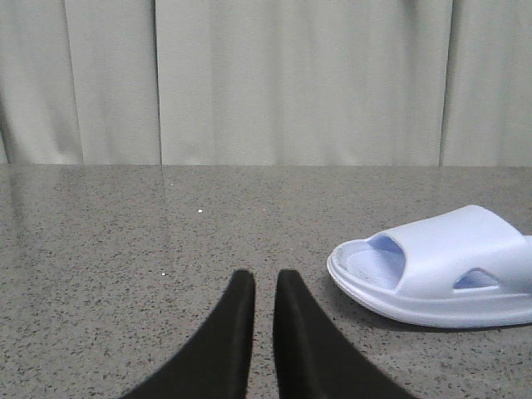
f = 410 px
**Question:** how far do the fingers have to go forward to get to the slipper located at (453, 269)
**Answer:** 13.0 centimeters ahead.

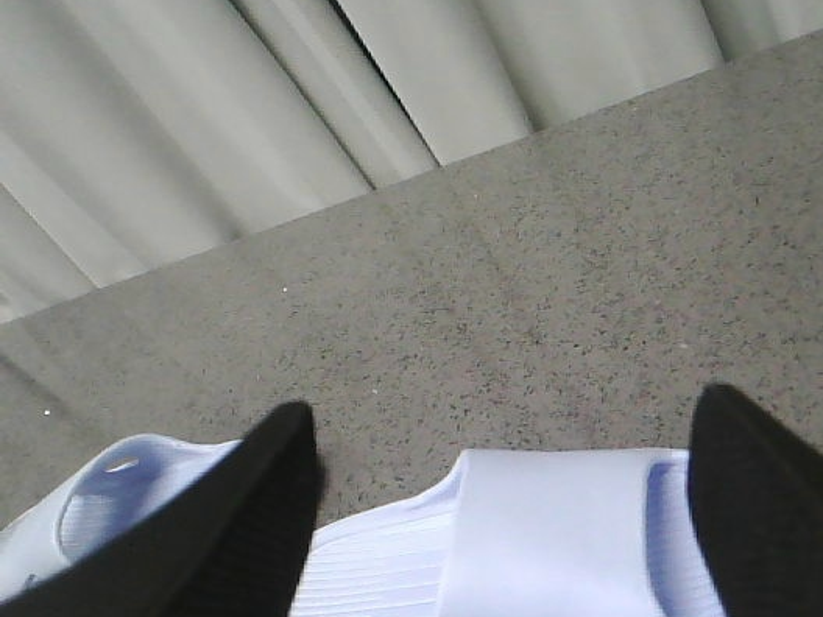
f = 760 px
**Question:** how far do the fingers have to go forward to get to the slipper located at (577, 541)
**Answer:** 12.8 centimeters ahead.

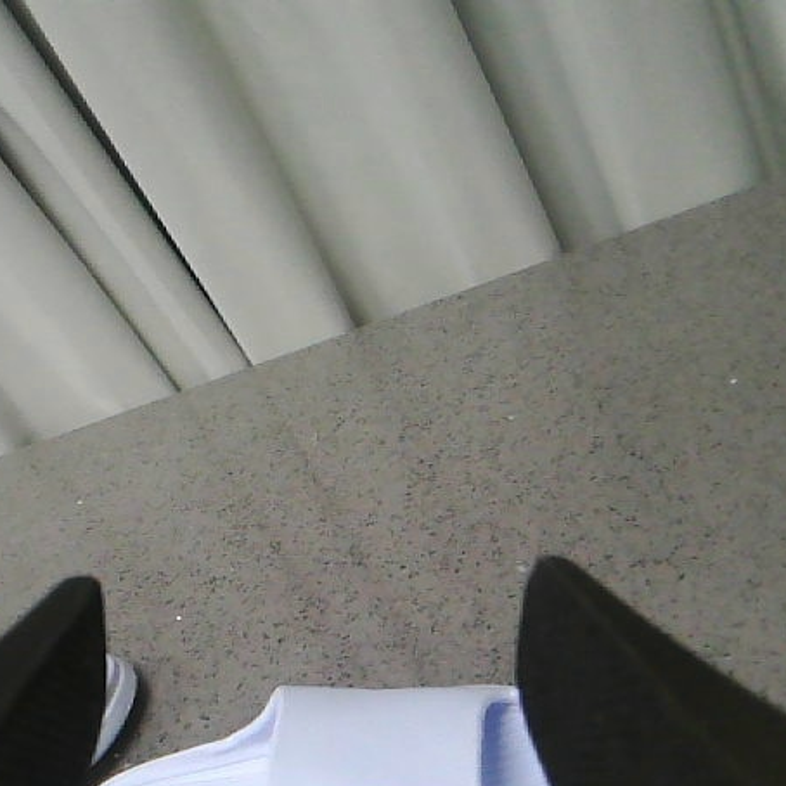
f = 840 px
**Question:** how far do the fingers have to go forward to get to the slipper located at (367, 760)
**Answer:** 13.3 centimeters ahead.

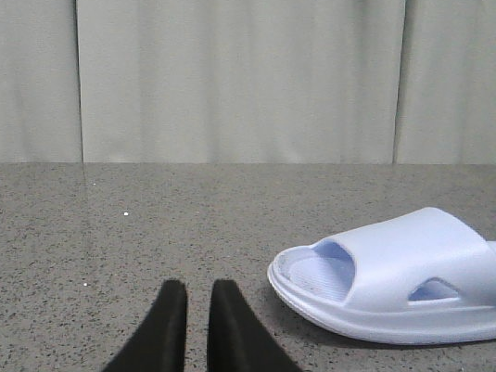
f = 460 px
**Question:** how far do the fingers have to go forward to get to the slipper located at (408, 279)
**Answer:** 13.0 centimeters ahead.

